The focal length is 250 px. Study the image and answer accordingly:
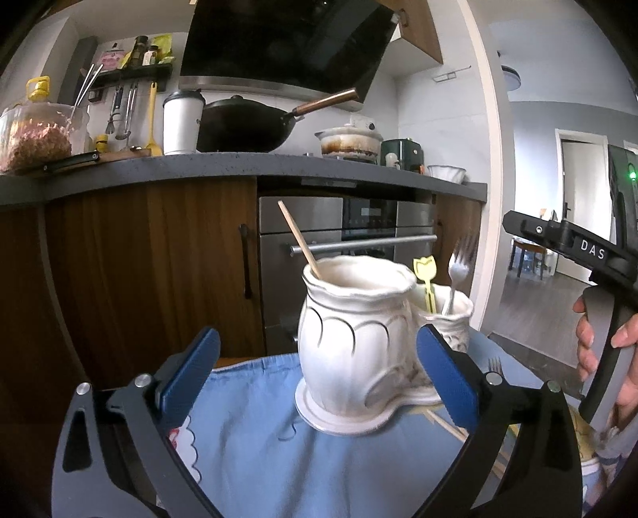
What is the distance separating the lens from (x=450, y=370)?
75 millimetres

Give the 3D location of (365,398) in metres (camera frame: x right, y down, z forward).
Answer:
(0.038, 0.105, 0.164)

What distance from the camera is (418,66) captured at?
3.264ft

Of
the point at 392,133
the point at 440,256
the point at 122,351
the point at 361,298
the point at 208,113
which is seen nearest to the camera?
the point at 361,298

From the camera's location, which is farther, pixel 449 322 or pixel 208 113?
pixel 208 113

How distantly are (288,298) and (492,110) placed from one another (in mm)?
1213

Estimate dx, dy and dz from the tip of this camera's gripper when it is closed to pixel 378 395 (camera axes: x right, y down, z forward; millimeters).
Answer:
(49, 71, 37)

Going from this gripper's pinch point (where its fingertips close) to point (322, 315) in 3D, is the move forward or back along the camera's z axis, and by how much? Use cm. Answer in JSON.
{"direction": "forward", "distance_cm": 3.4}

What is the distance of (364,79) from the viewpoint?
961mm

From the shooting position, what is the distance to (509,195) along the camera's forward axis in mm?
897

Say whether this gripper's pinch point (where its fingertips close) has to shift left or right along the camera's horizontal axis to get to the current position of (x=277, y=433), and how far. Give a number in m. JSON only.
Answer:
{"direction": "left", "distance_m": 0.035}

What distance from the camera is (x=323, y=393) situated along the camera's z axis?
0.176 m

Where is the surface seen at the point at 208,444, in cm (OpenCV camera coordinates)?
(-9.4, 16.1, 15.5)

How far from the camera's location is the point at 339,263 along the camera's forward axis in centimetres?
21.6

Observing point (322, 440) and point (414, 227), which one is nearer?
point (322, 440)

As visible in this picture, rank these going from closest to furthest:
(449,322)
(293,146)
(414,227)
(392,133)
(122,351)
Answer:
(449,322) < (122,351) < (414,227) < (293,146) < (392,133)

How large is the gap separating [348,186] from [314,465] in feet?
2.228

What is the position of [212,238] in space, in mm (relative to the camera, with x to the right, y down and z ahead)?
(-197, -43, 438)

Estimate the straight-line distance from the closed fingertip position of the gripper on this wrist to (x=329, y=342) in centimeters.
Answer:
3.6

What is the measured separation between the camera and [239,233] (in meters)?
0.463

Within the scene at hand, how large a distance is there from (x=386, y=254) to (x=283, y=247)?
1.022 feet

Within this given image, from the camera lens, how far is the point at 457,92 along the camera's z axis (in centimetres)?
89.7

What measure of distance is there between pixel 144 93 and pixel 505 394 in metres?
1.185

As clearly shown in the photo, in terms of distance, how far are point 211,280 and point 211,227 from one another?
10.5 cm

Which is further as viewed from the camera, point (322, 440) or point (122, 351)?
point (122, 351)

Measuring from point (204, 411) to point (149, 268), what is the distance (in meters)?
0.312

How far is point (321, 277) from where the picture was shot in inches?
7.54
